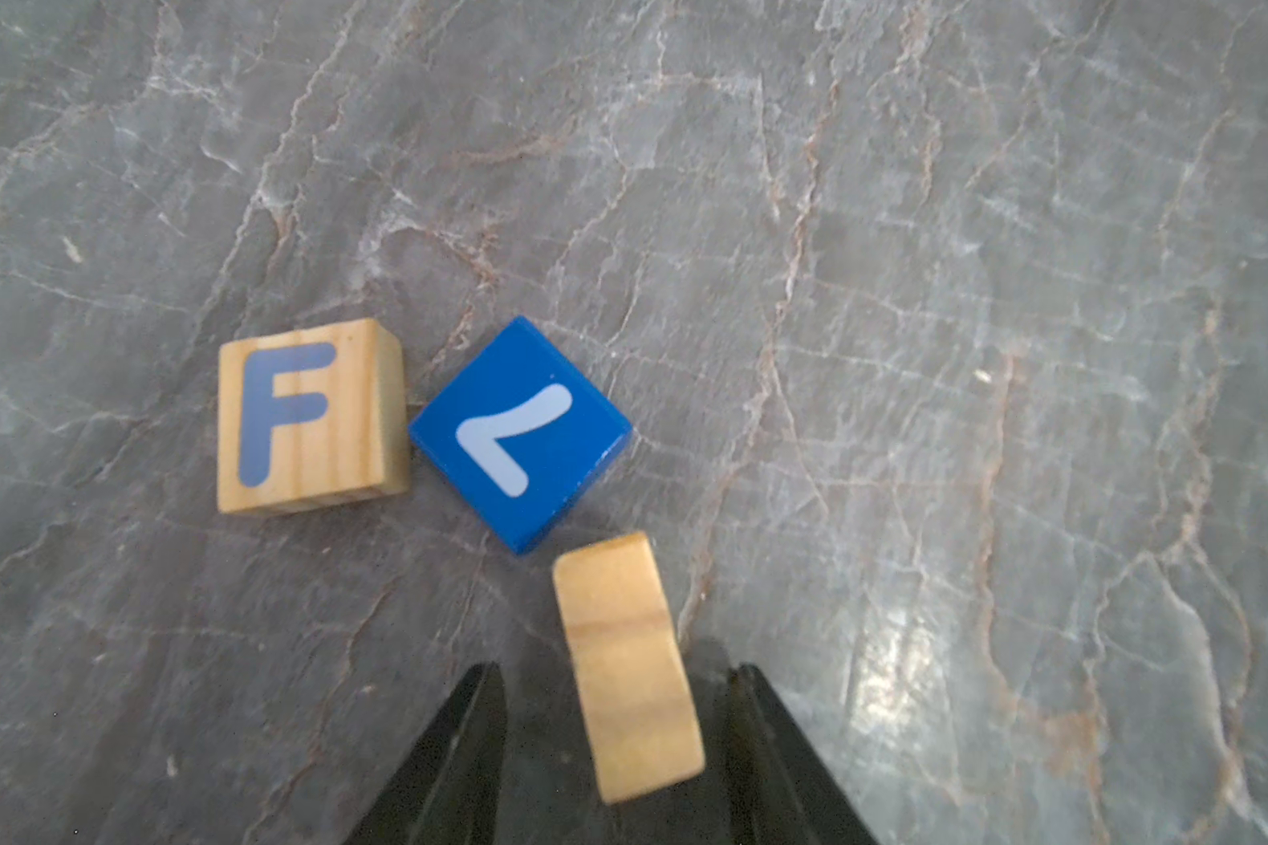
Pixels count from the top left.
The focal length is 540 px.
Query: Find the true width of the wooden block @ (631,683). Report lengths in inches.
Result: about 0.7 in
